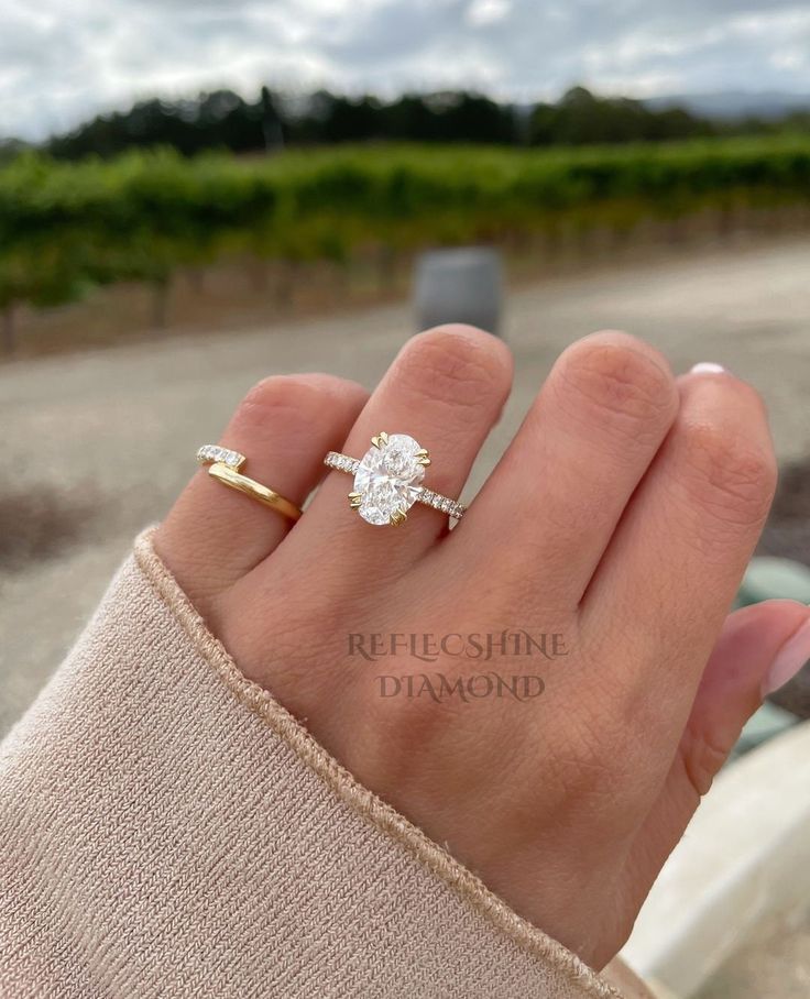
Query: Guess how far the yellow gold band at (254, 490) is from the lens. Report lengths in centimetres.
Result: Depth: 17.8 cm.
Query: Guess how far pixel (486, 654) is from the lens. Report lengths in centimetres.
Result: Depth: 17.0 cm.
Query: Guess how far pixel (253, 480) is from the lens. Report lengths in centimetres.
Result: Depth: 17.9 cm.
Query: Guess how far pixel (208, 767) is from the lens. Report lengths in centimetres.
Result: Depth: 16.3 cm.
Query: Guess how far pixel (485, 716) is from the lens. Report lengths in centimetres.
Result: Depth: 17.0 cm.
